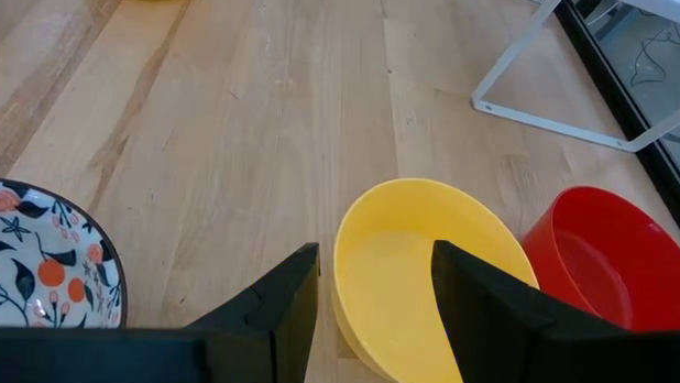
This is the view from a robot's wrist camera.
Q: What distance separates the red bowl from the camera?
A: around 28.7 cm
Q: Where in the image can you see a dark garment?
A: dark garment not visible
Q: How far does the camera sit from the spot at pixel column 385, row 37?
A: around 37.5 cm
